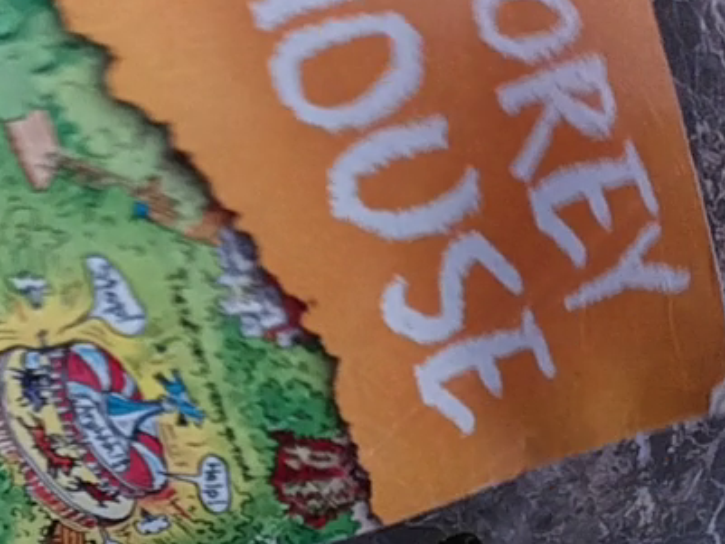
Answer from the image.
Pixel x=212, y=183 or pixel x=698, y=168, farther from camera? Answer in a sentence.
Pixel x=698, y=168, it's more distant.
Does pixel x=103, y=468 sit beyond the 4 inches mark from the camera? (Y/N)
N
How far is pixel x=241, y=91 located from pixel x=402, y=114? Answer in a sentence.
I get 0.7 inches.
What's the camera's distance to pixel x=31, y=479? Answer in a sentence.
Its depth is about 2.3 inches.
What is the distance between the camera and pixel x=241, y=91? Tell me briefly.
Somewhere near 2.3 inches.
